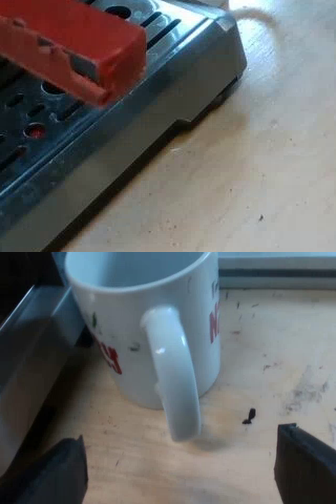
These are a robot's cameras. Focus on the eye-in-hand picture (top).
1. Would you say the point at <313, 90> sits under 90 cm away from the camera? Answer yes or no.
yes
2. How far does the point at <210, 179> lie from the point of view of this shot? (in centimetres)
39.0
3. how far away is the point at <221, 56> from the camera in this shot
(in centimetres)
41.7
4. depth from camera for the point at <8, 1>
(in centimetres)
18.6
